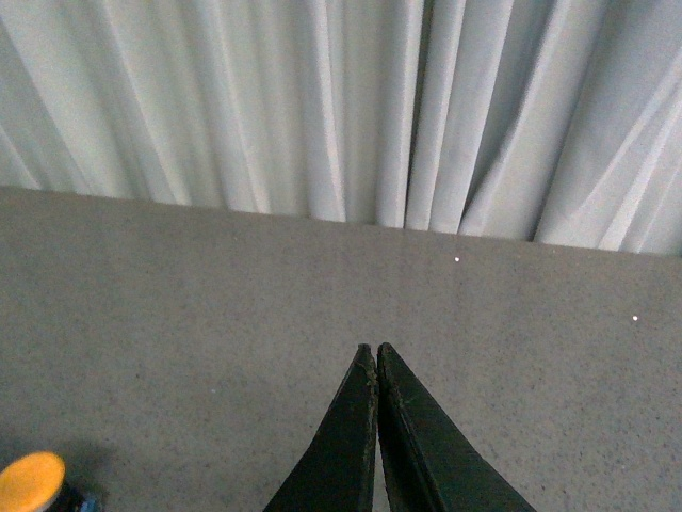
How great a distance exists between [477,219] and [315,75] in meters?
0.277

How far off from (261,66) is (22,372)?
1.425ft

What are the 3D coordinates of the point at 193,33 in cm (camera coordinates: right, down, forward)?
(-18.2, -28.0, 51.9)

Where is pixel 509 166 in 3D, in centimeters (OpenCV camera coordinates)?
(20.8, -11.6, 52.1)

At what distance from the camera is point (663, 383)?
1.251 ft

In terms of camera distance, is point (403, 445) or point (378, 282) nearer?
point (403, 445)

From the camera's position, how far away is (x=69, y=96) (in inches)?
24.47

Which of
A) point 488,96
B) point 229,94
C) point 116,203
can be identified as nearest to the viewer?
point 488,96

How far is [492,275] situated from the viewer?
20.36 inches

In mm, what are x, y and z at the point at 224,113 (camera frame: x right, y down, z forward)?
(-157, -197, 566)

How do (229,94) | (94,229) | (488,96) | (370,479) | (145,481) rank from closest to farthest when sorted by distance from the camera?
1. (370,479)
2. (145,481)
3. (488,96)
4. (229,94)
5. (94,229)

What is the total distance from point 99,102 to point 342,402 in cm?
71.7

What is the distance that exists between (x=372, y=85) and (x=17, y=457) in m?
0.512

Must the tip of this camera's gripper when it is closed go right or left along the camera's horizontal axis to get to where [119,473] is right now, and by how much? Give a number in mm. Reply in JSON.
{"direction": "left", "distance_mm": 176}

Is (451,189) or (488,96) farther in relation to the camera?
(451,189)

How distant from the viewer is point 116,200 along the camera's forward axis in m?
0.697

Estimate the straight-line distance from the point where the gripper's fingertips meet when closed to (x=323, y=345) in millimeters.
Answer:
334

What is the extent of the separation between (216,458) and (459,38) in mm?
459

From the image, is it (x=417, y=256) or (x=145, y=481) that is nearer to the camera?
(x=145, y=481)

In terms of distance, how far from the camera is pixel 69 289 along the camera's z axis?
505mm

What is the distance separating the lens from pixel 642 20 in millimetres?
393

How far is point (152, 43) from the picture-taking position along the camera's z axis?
555mm

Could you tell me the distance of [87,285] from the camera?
0.512m

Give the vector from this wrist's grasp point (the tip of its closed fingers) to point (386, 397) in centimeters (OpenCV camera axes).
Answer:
(0.1, 0.4, -1.8)

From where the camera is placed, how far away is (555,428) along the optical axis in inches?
13.61

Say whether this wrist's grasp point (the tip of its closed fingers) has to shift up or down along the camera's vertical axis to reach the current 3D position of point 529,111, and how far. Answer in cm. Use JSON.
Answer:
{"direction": "up", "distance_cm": 18.8}

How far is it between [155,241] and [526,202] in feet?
1.678
